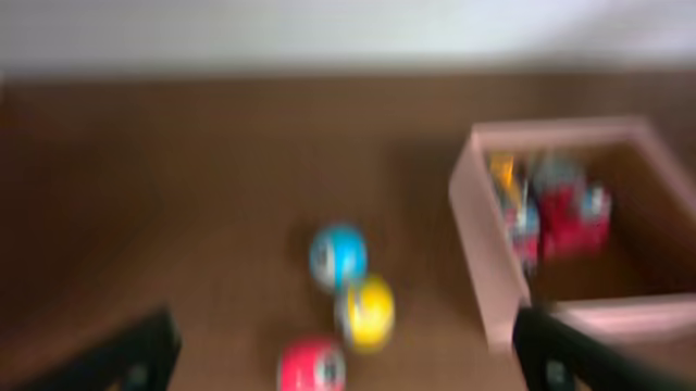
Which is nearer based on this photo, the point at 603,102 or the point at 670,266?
the point at 670,266

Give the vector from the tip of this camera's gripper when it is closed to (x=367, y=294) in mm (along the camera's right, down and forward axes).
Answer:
(17, 54, 221)

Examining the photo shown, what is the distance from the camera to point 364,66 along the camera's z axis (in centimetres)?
57.5

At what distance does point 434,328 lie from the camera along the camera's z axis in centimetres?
35.2

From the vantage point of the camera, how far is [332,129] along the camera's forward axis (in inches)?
19.63

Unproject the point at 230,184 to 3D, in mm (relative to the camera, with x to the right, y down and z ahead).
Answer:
(-152, -16, 448)

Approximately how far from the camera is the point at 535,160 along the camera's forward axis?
1.308 ft

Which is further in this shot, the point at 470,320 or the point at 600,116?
the point at 600,116

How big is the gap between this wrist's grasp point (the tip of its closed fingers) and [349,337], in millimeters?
244

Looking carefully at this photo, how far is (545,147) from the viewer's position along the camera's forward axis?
1.249 feet

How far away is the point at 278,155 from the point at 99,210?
22.7 centimetres

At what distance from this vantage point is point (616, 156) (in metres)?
0.399

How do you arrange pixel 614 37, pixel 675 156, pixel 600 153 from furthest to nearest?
pixel 614 37
pixel 675 156
pixel 600 153

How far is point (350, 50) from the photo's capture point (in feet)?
1.873

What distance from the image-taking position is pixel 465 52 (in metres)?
0.587

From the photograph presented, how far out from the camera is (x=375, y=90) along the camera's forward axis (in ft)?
1.785

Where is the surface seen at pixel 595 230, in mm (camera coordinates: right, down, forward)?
(254, 36, 362)

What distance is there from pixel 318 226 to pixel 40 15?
0.510m

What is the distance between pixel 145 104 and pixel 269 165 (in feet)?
0.760

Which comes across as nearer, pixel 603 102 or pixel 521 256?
pixel 521 256

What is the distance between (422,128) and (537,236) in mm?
214

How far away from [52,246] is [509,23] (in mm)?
692

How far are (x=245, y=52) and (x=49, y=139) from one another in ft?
0.998

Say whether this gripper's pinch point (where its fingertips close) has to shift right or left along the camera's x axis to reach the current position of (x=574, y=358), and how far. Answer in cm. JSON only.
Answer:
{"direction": "right", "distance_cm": 4.7}

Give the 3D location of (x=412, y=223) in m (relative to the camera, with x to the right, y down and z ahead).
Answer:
(0.075, 0.032, 0.418)

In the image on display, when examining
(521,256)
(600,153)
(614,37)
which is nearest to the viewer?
(521,256)

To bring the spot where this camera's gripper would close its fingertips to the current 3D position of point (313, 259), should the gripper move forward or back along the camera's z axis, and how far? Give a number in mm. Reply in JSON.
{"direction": "forward", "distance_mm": 254}
